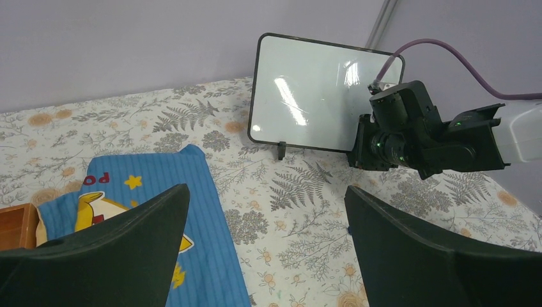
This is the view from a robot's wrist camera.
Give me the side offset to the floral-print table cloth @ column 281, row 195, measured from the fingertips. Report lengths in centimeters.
1.9 cm right
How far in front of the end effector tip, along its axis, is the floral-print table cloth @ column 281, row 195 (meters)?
~0.193 m
